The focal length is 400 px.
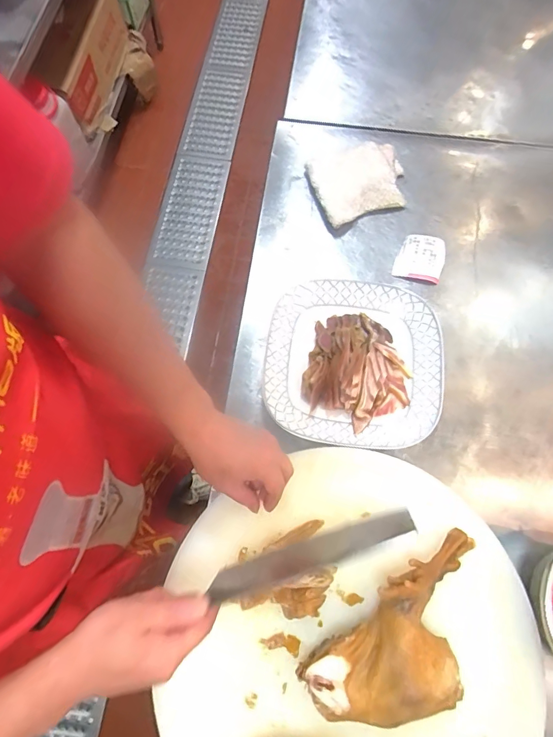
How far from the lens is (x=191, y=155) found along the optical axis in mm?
1805

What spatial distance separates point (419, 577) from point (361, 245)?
517mm

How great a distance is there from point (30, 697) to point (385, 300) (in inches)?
23.35

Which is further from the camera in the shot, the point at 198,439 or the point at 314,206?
the point at 314,206

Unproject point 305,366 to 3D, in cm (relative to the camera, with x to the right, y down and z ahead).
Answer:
(4.3, -0.3, 58.8)

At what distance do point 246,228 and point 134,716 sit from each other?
1.617 metres

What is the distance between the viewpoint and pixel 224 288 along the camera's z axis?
5.030ft

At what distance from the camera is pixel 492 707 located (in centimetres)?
42.7

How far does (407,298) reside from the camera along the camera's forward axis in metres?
0.614

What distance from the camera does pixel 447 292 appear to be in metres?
0.664

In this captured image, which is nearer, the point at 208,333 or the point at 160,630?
the point at 160,630

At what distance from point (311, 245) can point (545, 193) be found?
21.08 inches

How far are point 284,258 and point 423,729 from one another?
63.6 cm

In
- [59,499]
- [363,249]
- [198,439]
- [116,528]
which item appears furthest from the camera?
[363,249]

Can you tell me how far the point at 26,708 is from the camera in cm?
28.9

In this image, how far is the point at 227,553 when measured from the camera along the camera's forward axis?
469mm

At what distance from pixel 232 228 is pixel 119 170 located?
64.4cm

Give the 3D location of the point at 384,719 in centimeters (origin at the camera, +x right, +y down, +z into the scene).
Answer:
(10.6, 34.6, 39.4)

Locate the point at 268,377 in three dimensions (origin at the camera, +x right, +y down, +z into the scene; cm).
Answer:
(-1.1, 1.3, 56.4)

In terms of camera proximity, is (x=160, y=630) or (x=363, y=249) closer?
(x=160, y=630)

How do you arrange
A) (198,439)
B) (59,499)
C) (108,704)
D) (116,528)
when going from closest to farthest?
1. (59,499)
2. (198,439)
3. (116,528)
4. (108,704)

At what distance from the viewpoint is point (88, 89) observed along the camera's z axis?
160.1 cm

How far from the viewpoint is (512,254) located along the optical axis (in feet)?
2.399
